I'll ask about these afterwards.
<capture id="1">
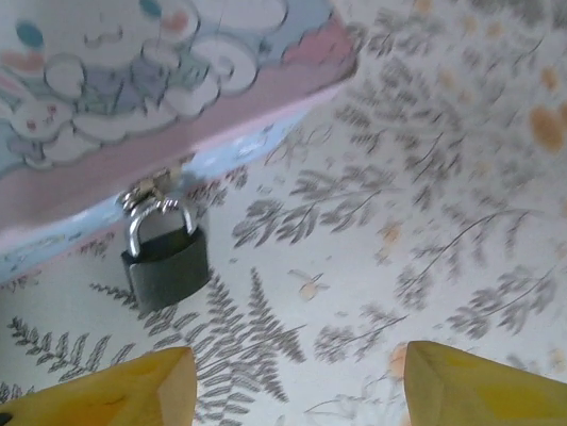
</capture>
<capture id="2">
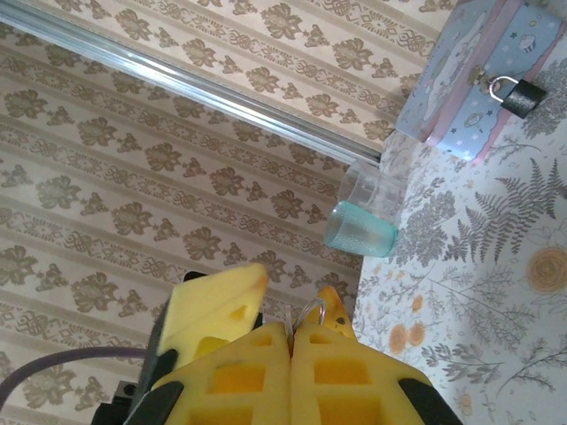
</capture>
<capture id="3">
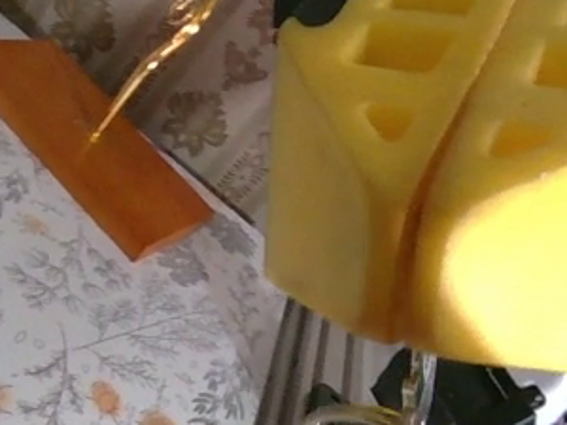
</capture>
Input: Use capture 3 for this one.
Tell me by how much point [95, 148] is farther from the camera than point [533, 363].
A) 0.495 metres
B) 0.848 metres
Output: A)
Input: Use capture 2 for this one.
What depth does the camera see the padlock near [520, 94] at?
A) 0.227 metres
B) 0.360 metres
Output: B)
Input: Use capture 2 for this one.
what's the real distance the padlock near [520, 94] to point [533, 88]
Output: 0.012 metres
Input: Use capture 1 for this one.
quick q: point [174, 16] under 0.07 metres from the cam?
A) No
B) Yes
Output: A)
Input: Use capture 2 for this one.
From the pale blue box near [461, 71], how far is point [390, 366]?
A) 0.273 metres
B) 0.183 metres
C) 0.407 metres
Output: C)
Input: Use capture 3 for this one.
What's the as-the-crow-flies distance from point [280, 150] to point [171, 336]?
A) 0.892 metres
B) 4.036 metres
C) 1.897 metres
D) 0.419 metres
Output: D)
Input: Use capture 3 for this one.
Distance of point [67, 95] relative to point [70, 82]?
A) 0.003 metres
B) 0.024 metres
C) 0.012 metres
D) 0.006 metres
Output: B)
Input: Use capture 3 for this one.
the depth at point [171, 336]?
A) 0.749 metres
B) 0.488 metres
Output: B)
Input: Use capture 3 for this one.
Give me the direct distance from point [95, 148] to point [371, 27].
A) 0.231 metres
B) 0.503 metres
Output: B)
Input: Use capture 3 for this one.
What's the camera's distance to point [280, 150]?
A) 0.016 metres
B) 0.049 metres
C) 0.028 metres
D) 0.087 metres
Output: D)
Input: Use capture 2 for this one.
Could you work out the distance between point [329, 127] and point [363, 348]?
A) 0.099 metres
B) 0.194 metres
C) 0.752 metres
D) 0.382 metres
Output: C)
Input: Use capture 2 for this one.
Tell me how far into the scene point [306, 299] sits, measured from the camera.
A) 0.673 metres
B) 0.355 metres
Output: A)
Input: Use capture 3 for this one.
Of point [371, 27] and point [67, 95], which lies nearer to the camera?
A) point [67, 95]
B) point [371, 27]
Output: B)
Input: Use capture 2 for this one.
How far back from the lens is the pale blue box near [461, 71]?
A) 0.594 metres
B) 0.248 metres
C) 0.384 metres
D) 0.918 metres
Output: C)
